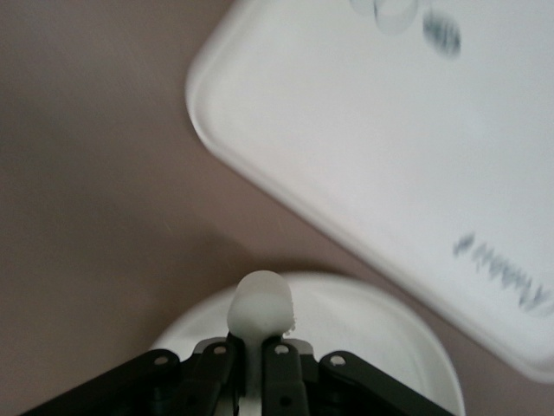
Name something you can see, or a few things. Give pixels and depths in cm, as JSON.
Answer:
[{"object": "plate", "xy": [389, 334], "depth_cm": 20.2}, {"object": "small pale bun", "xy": [260, 303], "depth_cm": 12.2}]

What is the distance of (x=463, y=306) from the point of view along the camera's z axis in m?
0.217

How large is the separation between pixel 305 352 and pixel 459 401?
13.3 centimetres

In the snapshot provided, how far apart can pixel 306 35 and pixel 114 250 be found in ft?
0.546

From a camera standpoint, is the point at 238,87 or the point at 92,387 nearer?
the point at 92,387

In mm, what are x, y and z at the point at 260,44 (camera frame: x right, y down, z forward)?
(-11, -95, 191)

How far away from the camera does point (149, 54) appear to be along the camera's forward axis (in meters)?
0.187

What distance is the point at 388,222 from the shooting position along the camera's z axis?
206 millimetres

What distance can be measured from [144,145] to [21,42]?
8.3 centimetres

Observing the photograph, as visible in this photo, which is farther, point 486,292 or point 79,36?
point 486,292

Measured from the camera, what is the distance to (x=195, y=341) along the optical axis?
187 millimetres

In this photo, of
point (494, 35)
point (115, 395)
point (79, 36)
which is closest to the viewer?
point (115, 395)

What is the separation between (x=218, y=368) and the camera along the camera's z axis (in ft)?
0.342

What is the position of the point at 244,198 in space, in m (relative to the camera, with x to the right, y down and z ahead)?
(-0.021, -0.008, 0.198)

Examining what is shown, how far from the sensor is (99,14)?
0.599 ft

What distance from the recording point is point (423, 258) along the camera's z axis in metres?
0.211

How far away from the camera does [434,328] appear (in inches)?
8.53

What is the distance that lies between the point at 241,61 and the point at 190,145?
55 millimetres
